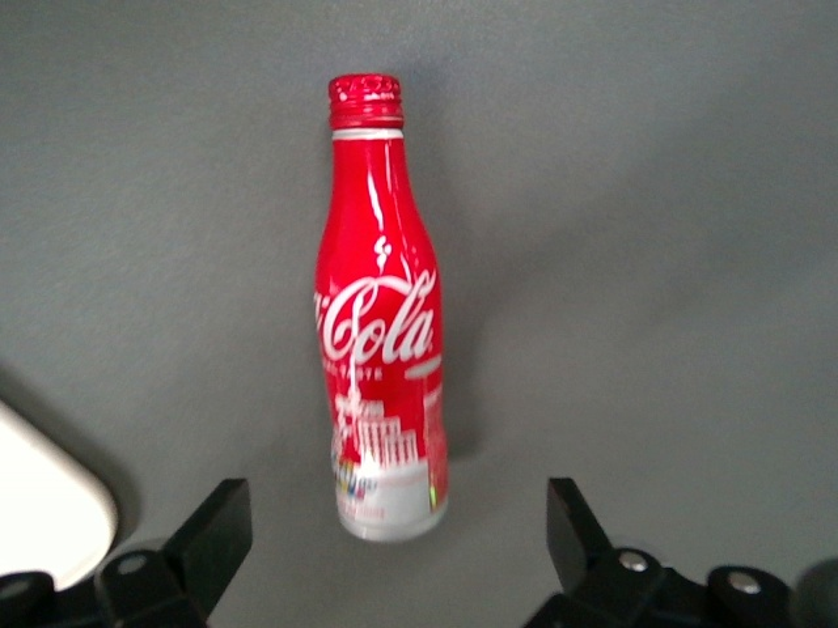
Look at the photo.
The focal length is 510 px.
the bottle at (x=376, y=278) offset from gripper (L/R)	0.8 cm to the left
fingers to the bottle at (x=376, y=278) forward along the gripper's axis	3.7 cm
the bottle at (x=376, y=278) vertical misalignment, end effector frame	6.2 cm up
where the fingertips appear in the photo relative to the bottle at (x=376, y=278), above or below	below
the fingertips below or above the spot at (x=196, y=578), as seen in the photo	above
